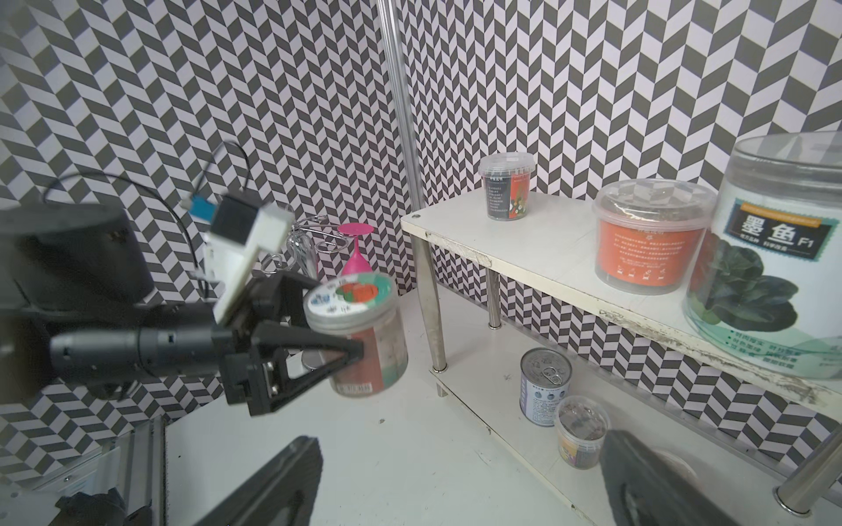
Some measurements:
Q1. Left/right offset of the white-lidded jar at column 352, row 305 with respect to the end effector?
a) 8.1 centimeters right b) 8.1 centimeters left
A1. b

Q2. Work out how far left or right the silver can at column 545, row 367 is from the claw.
a) 14.3 centimeters right b) 14.3 centimeters left
A2. a

Q3. Ignoring left-right and up-down, how far ahead of the fingers along the tool axis is the white-lidded jar at column 352, row 305?
a) 6.8 centimeters b) 14.6 centimeters
A3. b

Q4. Measured only along the gripper's pointing direction, how far away from the fingertips is the silver can at column 545, row 367?
a) 26.8 centimeters b) 15.8 centimeters
A4. a

